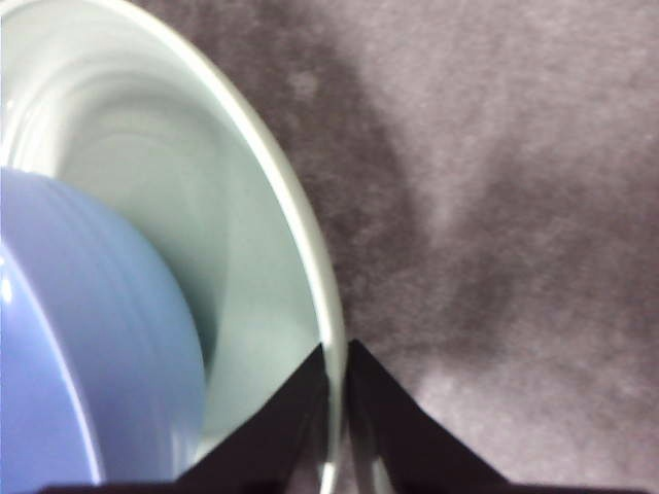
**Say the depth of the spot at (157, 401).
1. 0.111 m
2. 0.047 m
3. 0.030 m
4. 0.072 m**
1

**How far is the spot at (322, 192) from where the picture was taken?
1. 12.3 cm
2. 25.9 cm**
1

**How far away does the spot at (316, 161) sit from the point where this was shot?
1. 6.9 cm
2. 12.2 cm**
2

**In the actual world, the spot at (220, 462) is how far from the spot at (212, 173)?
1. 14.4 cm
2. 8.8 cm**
2

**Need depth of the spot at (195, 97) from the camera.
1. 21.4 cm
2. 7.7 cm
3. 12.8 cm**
3

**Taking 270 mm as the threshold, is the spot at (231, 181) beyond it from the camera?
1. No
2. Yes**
1

